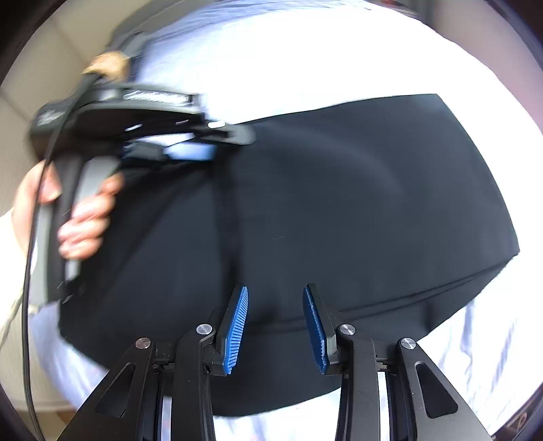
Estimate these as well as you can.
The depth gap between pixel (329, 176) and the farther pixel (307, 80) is 5cm.
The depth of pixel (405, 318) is 11cm.
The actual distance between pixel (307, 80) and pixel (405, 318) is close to 26cm.
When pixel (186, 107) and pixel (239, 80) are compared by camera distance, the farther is pixel (239, 80).
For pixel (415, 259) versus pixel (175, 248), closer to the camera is pixel (415, 259).
